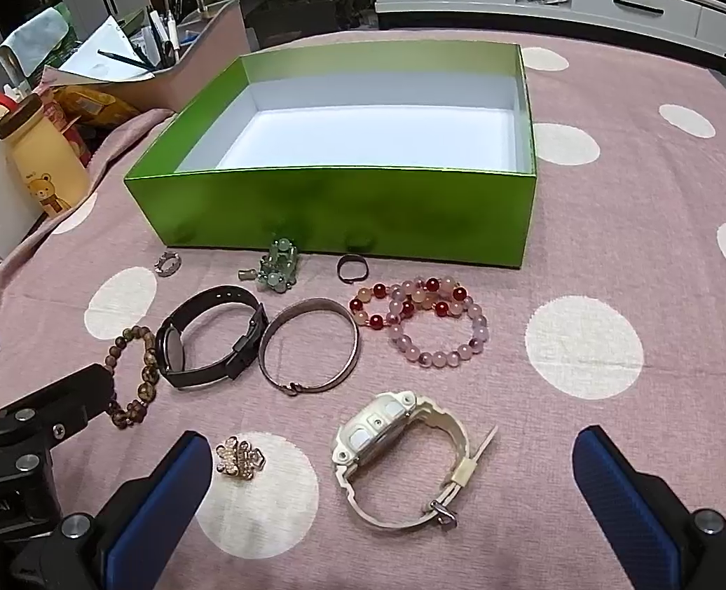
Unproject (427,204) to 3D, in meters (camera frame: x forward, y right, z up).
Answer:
(0.234, 0.035, 0.051)

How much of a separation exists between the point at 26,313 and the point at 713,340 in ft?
1.82

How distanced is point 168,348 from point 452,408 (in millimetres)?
165

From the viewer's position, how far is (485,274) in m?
0.26

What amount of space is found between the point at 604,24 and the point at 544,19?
0.27m

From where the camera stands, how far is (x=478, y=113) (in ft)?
1.23

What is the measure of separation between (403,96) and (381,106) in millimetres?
25

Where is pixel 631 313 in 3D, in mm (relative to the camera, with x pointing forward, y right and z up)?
(228, 164, -10)

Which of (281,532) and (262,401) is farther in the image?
(262,401)

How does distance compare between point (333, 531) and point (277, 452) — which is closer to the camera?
point (333, 531)

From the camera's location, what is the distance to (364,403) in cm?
22.4

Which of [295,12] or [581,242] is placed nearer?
[581,242]

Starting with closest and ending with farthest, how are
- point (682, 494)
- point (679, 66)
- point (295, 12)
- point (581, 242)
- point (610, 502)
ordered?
1. point (610, 502)
2. point (682, 494)
3. point (581, 242)
4. point (679, 66)
5. point (295, 12)

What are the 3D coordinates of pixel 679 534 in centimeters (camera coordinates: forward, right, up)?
(5.5, 5.9, -4.5)

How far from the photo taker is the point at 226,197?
0.27 m

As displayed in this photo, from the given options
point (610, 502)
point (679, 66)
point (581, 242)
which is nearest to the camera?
point (610, 502)

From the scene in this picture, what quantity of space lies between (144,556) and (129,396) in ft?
0.70

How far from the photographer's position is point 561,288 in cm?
24.7

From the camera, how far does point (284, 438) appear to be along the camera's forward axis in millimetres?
219

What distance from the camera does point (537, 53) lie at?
45.9cm

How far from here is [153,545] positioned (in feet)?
0.24

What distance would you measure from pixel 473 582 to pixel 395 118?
37.2cm

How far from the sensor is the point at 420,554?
173mm
